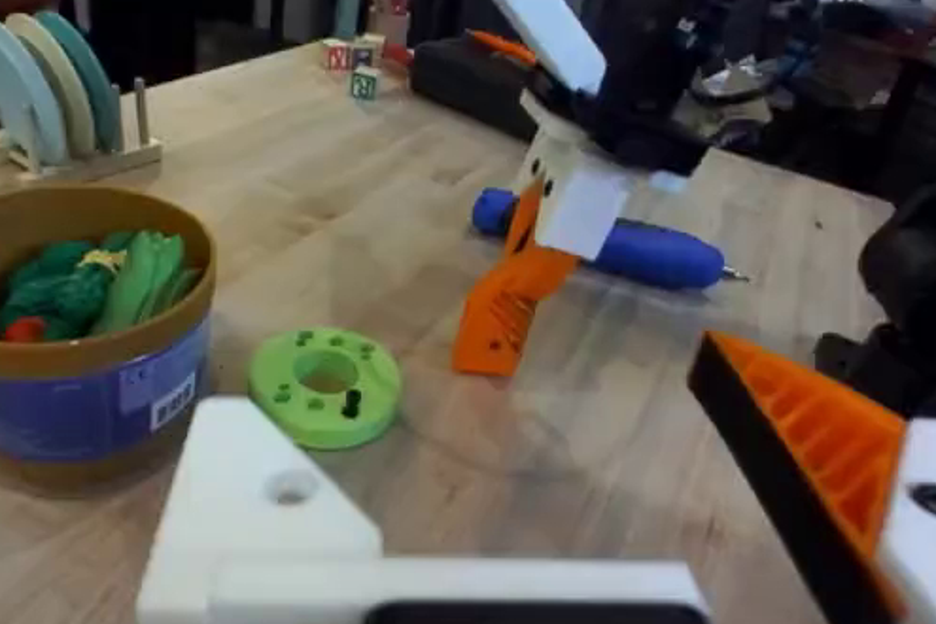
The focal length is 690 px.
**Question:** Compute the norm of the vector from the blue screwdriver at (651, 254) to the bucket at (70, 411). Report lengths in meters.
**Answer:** 0.444 m

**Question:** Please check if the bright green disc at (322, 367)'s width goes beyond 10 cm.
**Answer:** No

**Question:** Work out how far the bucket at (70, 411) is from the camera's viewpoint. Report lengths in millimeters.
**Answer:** 290 mm

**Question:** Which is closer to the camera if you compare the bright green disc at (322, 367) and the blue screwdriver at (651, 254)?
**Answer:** The bright green disc

